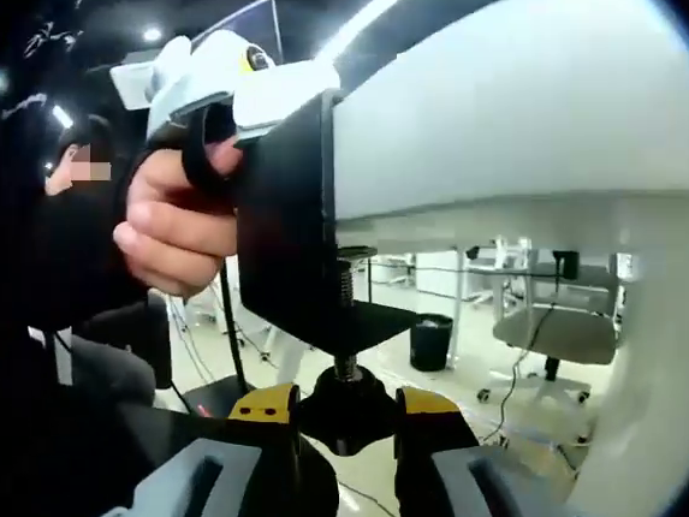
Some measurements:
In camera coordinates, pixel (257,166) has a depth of 0.067 m.
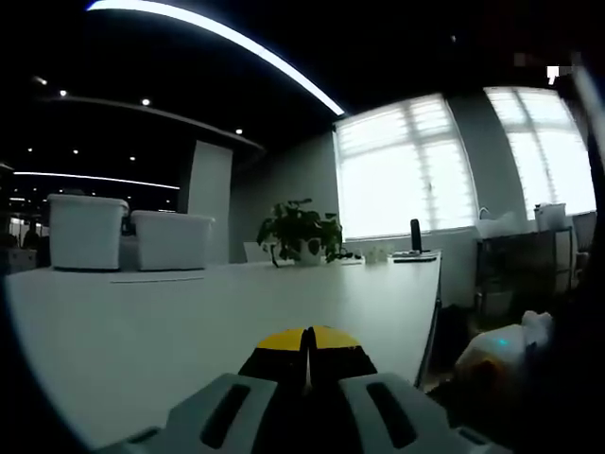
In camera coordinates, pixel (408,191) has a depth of 2.005 m.
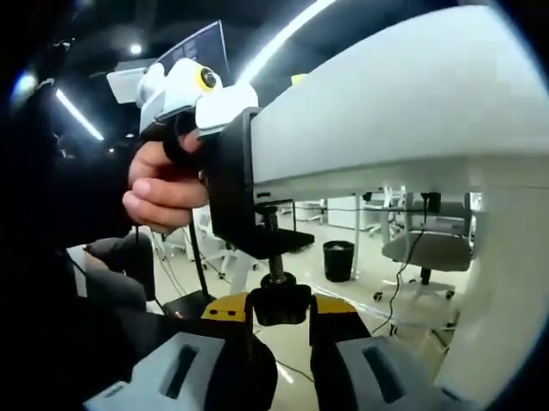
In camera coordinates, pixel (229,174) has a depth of 0.071 m.
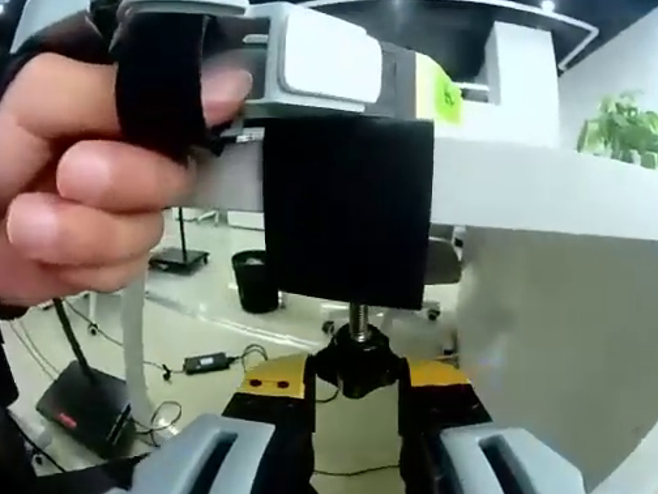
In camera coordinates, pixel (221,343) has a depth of 1.149 m.
